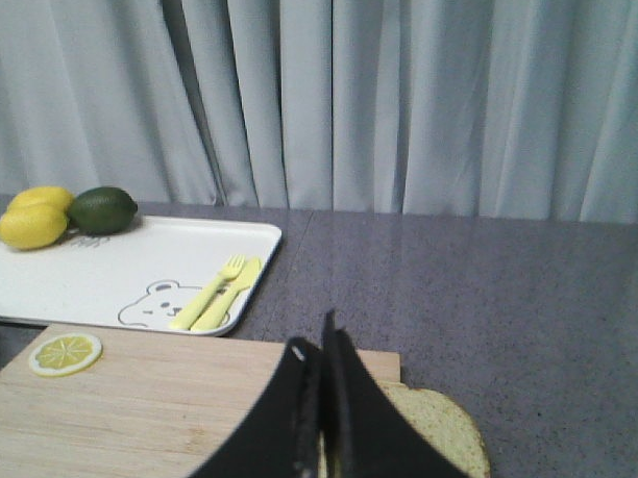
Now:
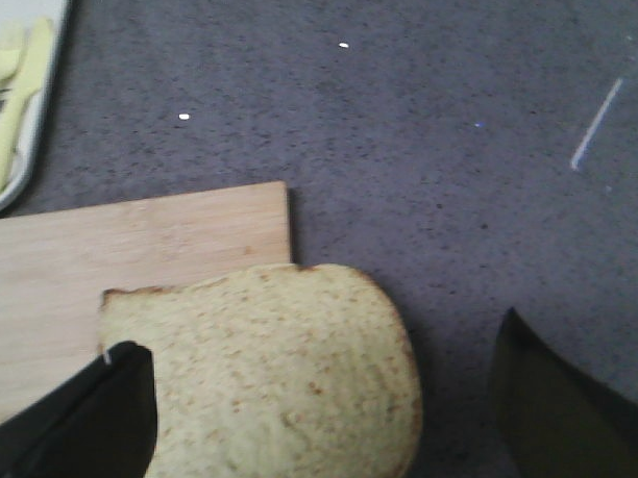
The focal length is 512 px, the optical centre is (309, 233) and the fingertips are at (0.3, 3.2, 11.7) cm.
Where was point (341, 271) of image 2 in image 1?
[437, 395]
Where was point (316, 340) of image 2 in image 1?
[419, 426]
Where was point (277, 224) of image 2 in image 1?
[393, 374]
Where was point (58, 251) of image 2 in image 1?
[251, 359]
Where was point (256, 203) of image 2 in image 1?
[380, 361]
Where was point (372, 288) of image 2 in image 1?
[458, 408]
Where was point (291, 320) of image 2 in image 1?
[403, 412]
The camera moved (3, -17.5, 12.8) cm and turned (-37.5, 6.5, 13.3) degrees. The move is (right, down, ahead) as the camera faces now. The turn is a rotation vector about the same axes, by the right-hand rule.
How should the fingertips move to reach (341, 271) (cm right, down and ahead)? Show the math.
Match in image 1: (437, 395)
Lens distortion: small
With the camera's turn undone = (437, 395) rotated by (37.5, -6.5, -13.3) degrees = (372, 22)
Shift in y = 22 − 271 = -249 px
Pixels from centre = 22 − 233 = -211 px
Depth = (focal length × move down − pixels from centre × move ahead) / shift = (512 × (-17.5) − (-211) × 12.8) / (-249) = (-8960 − (-2700.8)) / (-249) = -6259.2 / (-249) = 25.1 cm
Right of the camera = (x − centre x) × depth / focal length = (341 − 309) × 25.1 / 512 = 1.6 cm
Down from the camera = (y − centre y) × depth / focal length = (271 − 233) × 25.1 / 512 = 1.9 cm
From the fingertips = (right, down, depth) − fingertips = (1.6, 1.9, 25.1) − (0.3, 3.2, 11.7) = (1.3, -1.3, 13.4) cm
Between the fingers? no
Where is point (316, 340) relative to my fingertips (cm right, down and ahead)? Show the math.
Match in image 1: (419, 426)
Lens distortion: small
With the camera's turn undone = (419, 426) rotated by (37.5, -6.5, -13.3) degrees = (358, 57)
Shift in y = 57 − 340 = -283 px
Pixels from centre = 57 − 233 = -176 px
Depth = (focal length × move down − pixels from centre × move ahead) / shift = (512 × (-17.5) − (-176) × 12.8) / (-283) = (-8960 − (-2252.8)) / (-283) = -6707.2 / (-283) = 23.7 cm
Right of the camera = (x − centre x) × depth / focal length = (316 − 309) × 23.7 / 512 = 0.3 cm
Down from the camera = (y − centre y) × depth / focal length = (340 − 233) × 23.7 / 512 = 5.0 cm
From the fingertips = (right, down, depth) − fingertips = (0.3, 5.0, 23.7) − (0.3, 3.2, 11.7) = (0.0, 1.8, 12.0) cm
Between the fingers? no
